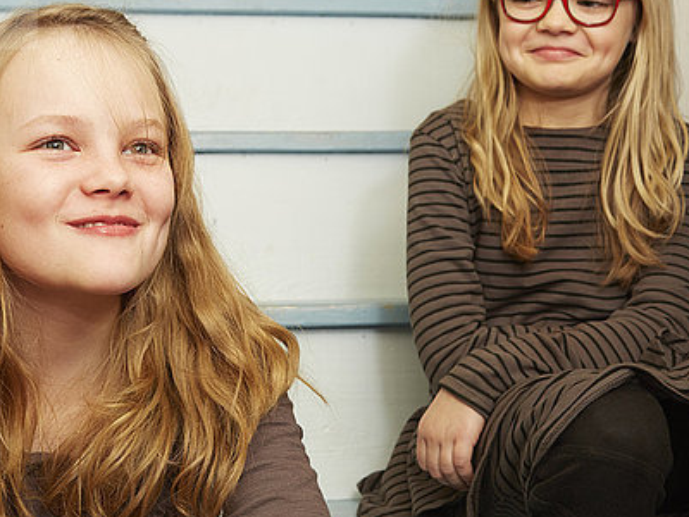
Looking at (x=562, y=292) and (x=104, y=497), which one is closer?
(x=104, y=497)

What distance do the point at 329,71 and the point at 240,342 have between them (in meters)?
0.75

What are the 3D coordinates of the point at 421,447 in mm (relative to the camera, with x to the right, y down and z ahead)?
(80, 198, 1169)

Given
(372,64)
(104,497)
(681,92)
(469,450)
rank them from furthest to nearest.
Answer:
(372,64) → (681,92) → (469,450) → (104,497)

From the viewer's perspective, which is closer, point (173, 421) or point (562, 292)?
point (173, 421)

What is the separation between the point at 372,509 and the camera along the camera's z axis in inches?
48.8

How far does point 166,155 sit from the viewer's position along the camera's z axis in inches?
39.0

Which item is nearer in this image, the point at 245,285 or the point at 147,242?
the point at 147,242

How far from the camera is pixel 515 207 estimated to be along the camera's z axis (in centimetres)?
128

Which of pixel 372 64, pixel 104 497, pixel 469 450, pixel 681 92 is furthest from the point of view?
pixel 372 64

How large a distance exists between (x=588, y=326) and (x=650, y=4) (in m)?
0.40

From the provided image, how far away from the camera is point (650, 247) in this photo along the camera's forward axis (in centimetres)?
129

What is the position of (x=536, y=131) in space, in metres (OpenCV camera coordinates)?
(0.23, -0.15, 1.35)

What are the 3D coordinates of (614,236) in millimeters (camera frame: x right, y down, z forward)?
(310, -25, 1296)

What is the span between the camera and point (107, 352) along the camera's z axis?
1004 mm

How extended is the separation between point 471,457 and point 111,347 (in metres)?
0.38

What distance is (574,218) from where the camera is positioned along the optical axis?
1.31 metres

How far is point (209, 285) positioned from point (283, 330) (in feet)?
0.27

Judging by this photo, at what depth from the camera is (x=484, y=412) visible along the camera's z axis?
1122 millimetres

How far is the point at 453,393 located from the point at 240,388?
0.87 feet

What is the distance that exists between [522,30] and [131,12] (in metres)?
0.61

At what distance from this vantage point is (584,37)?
1.30 m

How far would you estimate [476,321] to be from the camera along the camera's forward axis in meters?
1.23
